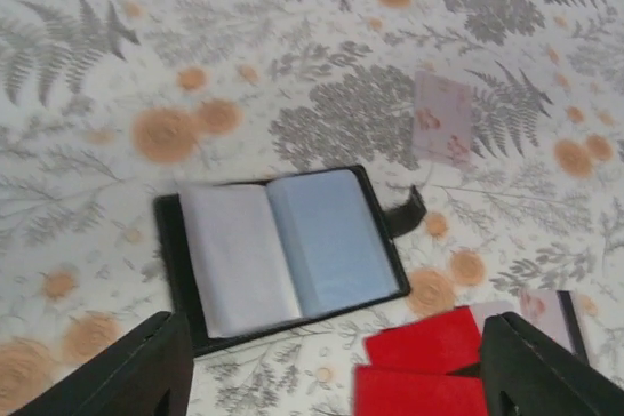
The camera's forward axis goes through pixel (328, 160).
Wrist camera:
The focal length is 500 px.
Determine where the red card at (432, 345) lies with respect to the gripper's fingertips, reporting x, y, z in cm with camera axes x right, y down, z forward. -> (6.8, 9.0, 23.8)
